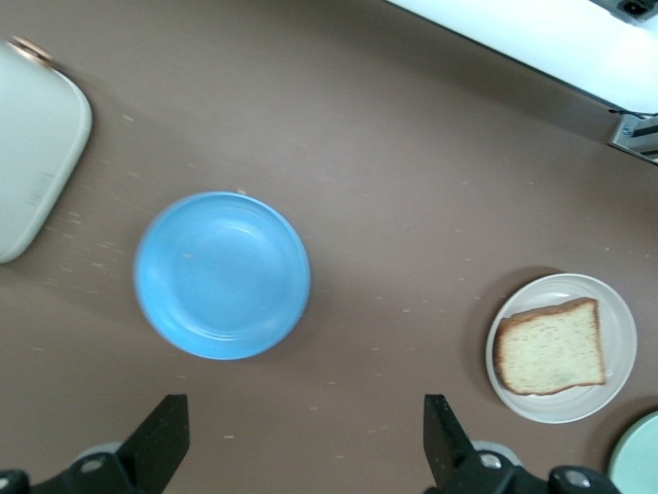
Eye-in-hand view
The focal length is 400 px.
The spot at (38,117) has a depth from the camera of 37.0 centimetres.
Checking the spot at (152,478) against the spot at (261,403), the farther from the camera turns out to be the spot at (261,403).
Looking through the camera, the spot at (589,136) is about 50.2 centimetres away.
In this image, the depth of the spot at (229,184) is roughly 47.7 centimetres.
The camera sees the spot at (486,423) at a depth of 53.5 centimetres.
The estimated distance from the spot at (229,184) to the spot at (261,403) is 27.9 centimetres.
